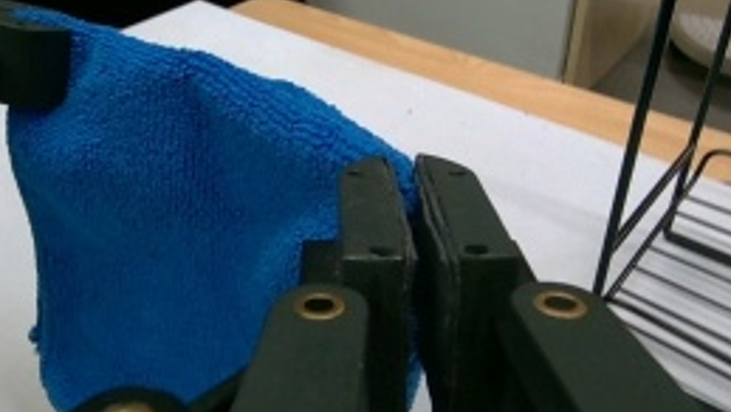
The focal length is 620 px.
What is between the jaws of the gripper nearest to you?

A corner of the blue cloth

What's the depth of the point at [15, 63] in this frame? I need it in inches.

6.3 inches.

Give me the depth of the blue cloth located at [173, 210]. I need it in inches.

6.3 inches.

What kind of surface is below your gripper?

A white-covered tabletop with a wooden edge

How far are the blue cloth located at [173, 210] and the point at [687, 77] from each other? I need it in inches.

74.8 inches.

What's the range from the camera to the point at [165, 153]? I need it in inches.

6.2 inches.

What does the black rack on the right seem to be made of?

Metal wire

